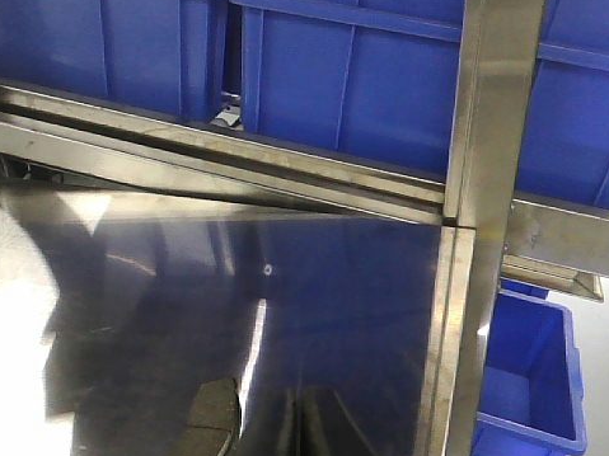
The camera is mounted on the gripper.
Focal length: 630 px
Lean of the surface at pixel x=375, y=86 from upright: 4°
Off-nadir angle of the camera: 60°
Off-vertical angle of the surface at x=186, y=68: 0°
